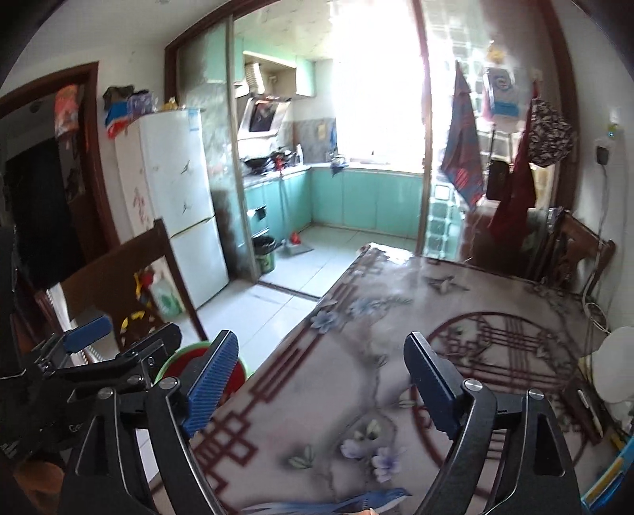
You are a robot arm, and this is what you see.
Query: Out of point 483,236 and point 130,290, which is closer in? Answer in a sentence.
Result: Of point 483,236 and point 130,290, nearest the camera position is point 130,290.
Query: Depth-wise, which is further back, point 142,205 or point 400,308? Answer in a sentence.
Result: Given point 142,205 and point 400,308, the farther one from the lens is point 142,205.
Query: What is the distance between the camera and point 270,89? Answer in a sentence.
Result: The distance between the lens and point 270,89 is 2.47m.
Query: Give me the depth of point 350,201. Answer in a sentence.
Result: In camera coordinates, point 350,201 has a depth of 2.75m.
